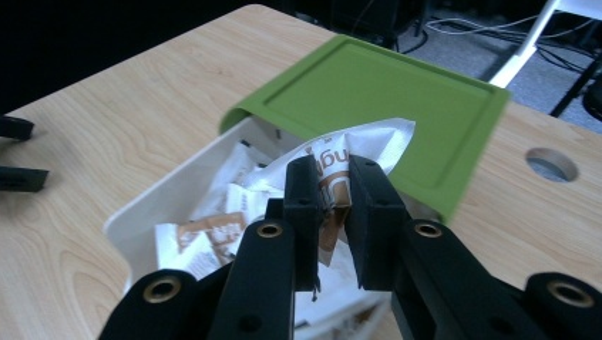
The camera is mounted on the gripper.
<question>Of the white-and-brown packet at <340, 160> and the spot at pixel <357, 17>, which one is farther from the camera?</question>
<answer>The spot at pixel <357, 17>.</answer>
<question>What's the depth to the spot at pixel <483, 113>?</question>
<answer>Around 19.1 cm.</answer>
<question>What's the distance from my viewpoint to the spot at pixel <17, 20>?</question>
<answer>Around 58.6 cm.</answer>
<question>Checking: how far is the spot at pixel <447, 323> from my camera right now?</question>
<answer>Around 5.0 cm.</answer>
